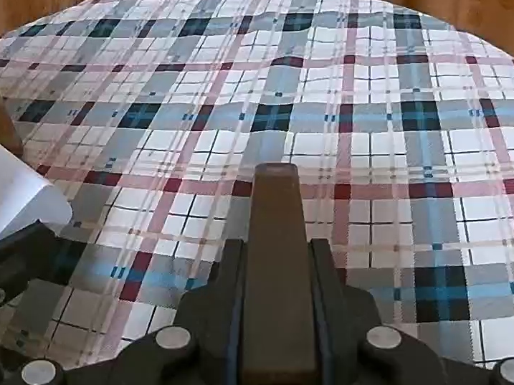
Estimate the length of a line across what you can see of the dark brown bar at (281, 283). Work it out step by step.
True size: about 1.5 cm
Edges: (245, 283), (310, 283)
Size in the image = 310 - 245 = 65 px
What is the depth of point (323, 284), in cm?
9.6
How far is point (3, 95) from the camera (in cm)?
29.1
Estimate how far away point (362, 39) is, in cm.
29.4
